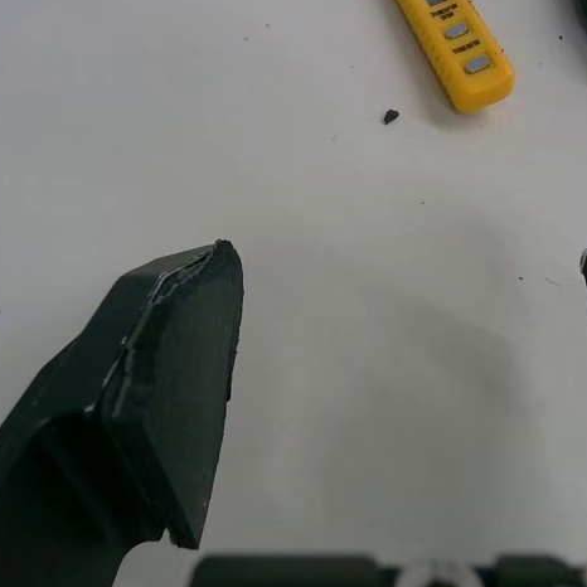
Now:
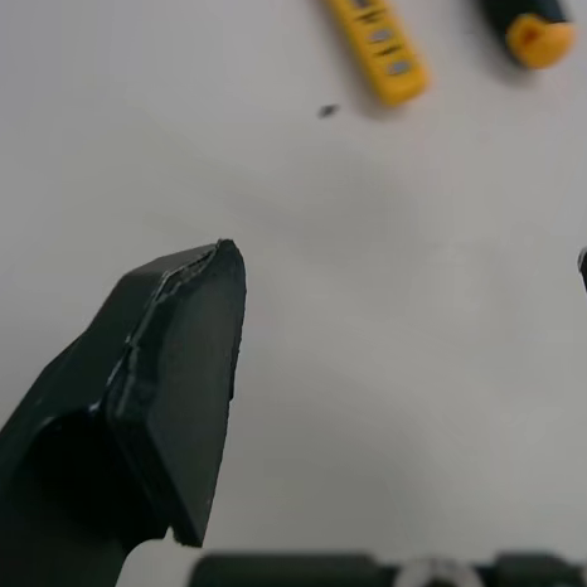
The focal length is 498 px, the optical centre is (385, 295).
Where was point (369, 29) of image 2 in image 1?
[444, 24]
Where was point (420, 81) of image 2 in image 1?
[503, 80]
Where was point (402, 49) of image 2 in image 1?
[482, 45]
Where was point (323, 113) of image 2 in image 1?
[383, 118]
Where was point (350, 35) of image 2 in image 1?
[422, 32]
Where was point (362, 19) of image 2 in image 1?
[436, 14]
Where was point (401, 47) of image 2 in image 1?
[481, 42]
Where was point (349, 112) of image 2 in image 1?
[415, 118]
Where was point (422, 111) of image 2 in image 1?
[504, 119]
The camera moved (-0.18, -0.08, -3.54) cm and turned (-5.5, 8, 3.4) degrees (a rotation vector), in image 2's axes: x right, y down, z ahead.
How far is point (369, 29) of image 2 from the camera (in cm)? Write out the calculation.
Match in image 1: (444, 24)
Lens distortion: small
Corrected for the turn = (444, 24) rotated by (5.5, -8, -3.4) degrees = (357, -41)
Disparity in y = -41 − 29 = -70 px
Pixels from centre = -41 − 295 = -336 px
Depth = (focal length × move down − pixels from centre × move ahead) ÷ disparity = (498 × (-0.08) − (-336) × (-3.54)) ÷ (-70) = (-39.84 − 1189.44) ÷ (-70) = -1229.28 ÷ (-70) = 17.6 cm
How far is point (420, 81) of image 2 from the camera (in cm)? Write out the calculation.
Match in image 1: (503, 80)
Lens distortion: small
Corrected for the turn = (503, 80) rotated by (5.5, -8, -3.4) degrees = (421, 21)
Disparity in y = 21 − 81 = -60 px
Pixels from centre = 21 − 295 = -274 px
Depth = (focal length × move down − pixels from centre × move ahead) ÷ disparity = (498 × (-0.08) − (-274) × (-3.54)) ÷ (-60) = (-39.84 − 969.96) ÷ (-60) = -1009.8 ÷ (-60) = 16.8 cm
